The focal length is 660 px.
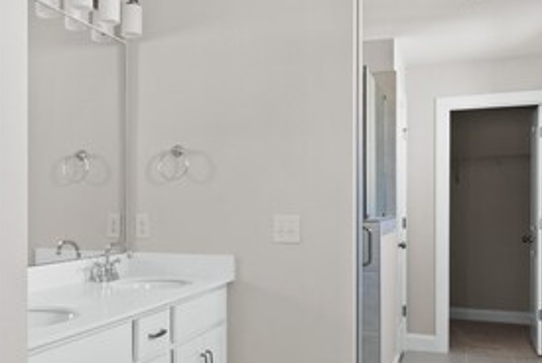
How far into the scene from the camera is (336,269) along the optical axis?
295cm

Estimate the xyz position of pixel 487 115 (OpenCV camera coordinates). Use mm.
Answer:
(2124, -654, 7281)

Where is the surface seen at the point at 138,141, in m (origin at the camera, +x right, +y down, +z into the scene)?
(-0.66, -0.20, 3.23)

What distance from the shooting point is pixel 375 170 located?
371 centimetres

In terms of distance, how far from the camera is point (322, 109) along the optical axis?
9.84 ft

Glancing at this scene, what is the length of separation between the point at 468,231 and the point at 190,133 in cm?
485

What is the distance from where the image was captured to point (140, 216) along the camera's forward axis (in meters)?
3.20

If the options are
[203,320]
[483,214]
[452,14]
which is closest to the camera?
[203,320]

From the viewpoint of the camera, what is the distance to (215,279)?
3019 millimetres

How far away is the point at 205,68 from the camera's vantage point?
315 cm

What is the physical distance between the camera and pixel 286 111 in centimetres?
305

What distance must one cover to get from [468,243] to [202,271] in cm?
481

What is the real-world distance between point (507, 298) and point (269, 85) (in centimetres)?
503

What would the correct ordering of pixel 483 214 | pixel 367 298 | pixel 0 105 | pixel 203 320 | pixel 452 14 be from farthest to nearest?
pixel 483 214 → pixel 452 14 → pixel 367 298 → pixel 203 320 → pixel 0 105

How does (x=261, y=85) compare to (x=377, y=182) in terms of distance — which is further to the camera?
(x=377, y=182)

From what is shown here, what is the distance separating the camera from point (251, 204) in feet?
10.1

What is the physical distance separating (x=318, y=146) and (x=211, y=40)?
2.37 feet

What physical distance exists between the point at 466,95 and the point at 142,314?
4231mm

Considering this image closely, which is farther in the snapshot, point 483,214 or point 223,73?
point 483,214

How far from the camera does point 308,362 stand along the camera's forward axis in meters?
2.98

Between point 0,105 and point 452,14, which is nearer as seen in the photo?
point 0,105

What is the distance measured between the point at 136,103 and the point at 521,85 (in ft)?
11.4

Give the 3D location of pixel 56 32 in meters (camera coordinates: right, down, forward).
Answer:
(-0.91, -0.64, 2.71)
